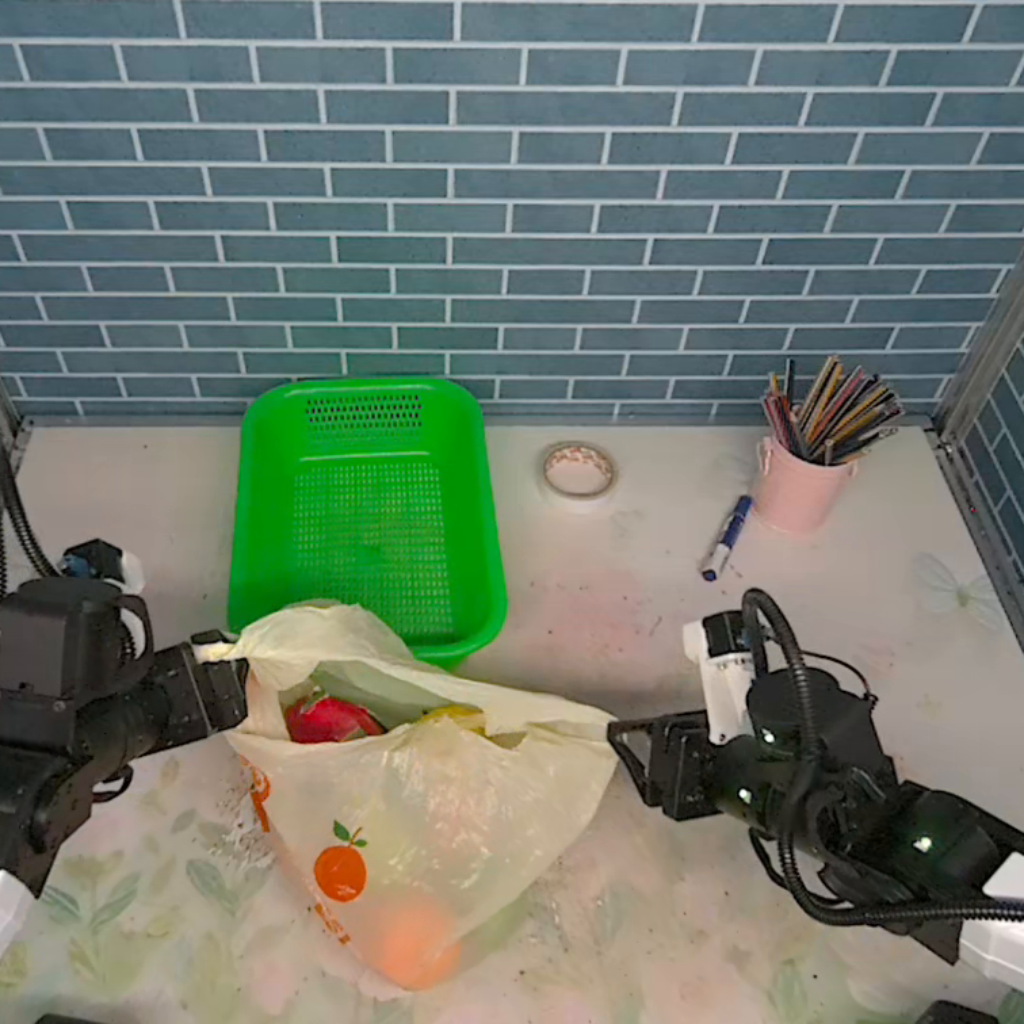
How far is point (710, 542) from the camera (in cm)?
111.7
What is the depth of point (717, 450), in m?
1.26
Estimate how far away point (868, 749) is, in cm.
59.2
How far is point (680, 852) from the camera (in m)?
0.90
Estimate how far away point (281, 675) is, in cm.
75.6
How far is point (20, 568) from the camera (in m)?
1.10
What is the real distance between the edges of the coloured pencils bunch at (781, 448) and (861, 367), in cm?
11.9
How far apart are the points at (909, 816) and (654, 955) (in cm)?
32.5
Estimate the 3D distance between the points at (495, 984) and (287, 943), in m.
0.18
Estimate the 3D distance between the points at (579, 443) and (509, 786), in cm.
54.3
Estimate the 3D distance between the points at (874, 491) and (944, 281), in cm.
24.8
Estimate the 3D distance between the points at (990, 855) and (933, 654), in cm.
52.1
